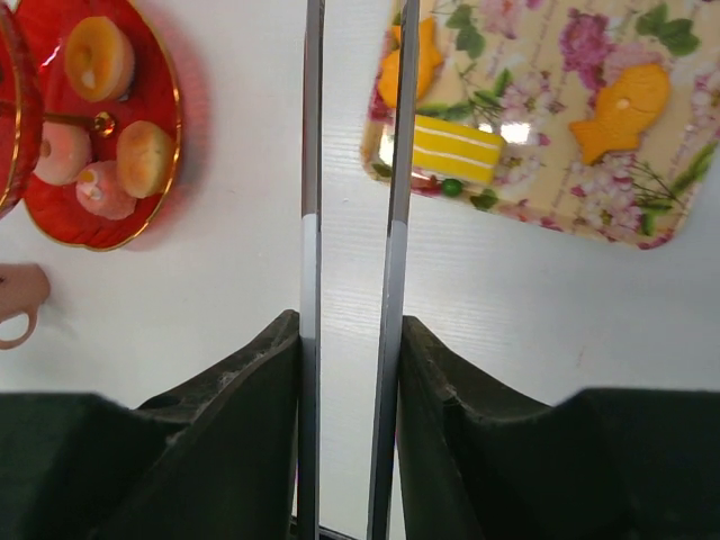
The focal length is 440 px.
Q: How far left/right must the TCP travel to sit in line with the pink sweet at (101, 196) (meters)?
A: Left by 0.230 meters.
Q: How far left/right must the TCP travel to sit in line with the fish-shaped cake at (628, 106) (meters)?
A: Right by 0.161 meters.
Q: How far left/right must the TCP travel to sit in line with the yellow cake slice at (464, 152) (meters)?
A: Right by 0.071 meters.
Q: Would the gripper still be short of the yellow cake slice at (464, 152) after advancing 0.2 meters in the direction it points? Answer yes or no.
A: No.
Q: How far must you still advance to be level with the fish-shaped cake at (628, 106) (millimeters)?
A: 156 millimeters.
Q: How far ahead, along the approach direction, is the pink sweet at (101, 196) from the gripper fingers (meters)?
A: 0.223 meters.
